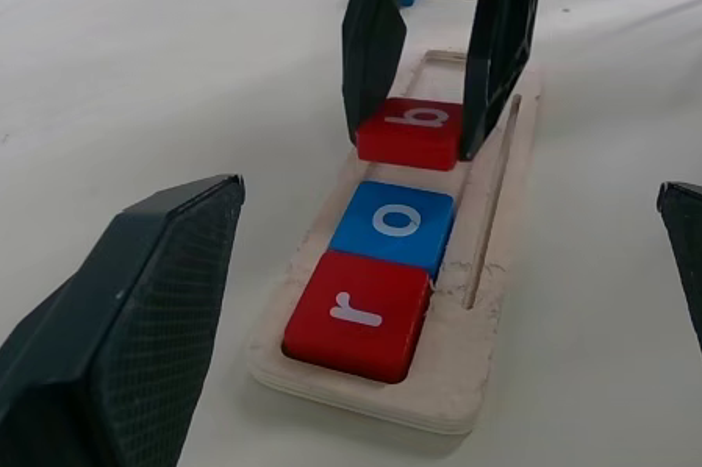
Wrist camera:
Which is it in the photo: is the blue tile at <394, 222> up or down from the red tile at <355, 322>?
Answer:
up
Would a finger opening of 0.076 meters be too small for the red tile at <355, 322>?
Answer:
Nope
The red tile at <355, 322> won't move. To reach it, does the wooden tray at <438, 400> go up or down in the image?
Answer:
up
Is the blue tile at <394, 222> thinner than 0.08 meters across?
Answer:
Yep
